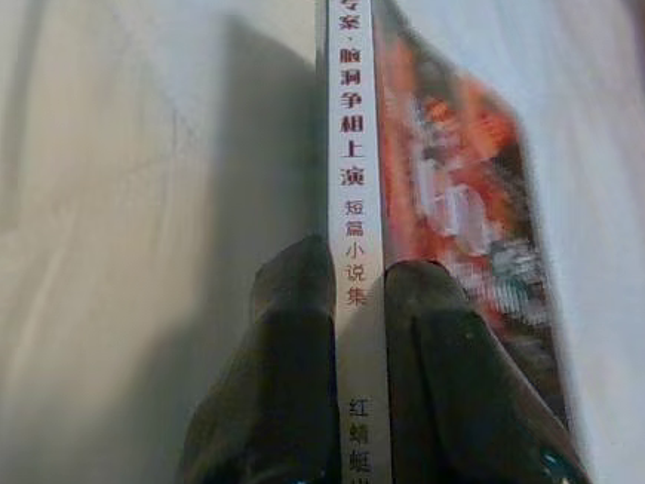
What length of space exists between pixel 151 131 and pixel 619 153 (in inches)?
9.86

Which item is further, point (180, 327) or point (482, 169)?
point (482, 169)

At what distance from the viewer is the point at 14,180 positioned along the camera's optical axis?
150 mm

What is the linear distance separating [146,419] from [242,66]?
0.12 metres

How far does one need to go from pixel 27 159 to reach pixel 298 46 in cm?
10.5

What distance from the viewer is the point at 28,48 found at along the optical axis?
167 millimetres

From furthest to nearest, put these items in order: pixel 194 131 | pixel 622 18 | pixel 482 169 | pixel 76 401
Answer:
1. pixel 622 18
2. pixel 482 169
3. pixel 194 131
4. pixel 76 401

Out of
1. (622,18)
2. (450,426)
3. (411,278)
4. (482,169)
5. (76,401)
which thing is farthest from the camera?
(622,18)

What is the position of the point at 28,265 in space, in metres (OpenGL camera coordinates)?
(-0.071, -0.006, -0.144)

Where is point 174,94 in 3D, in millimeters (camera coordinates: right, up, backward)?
(-46, 46, -185)

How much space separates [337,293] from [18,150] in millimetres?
106

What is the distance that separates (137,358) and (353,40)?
0.09m

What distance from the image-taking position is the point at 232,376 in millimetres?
69

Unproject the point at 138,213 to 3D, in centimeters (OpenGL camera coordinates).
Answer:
(-5.0, 0.8, -16.3)

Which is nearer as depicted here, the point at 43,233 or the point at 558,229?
the point at 43,233

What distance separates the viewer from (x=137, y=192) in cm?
16.6

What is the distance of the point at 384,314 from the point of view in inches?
3.51

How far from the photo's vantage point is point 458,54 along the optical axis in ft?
0.92

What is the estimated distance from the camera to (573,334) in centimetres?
23.8

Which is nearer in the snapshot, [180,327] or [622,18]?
[180,327]

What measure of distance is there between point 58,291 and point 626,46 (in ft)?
1.21

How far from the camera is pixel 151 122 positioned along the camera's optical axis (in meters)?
0.18

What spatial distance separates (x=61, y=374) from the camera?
13.8cm
